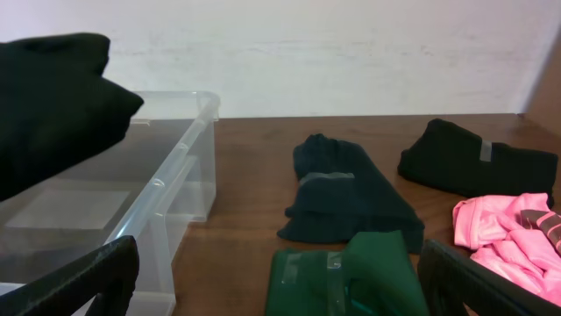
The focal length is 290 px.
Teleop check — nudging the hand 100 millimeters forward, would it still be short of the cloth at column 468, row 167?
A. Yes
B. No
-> A.
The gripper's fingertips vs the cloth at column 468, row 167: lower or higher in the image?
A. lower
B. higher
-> A.
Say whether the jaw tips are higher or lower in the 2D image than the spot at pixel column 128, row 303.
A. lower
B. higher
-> B.
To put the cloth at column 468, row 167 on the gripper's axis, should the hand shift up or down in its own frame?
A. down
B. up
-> A.
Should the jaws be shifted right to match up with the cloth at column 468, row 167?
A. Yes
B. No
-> A.
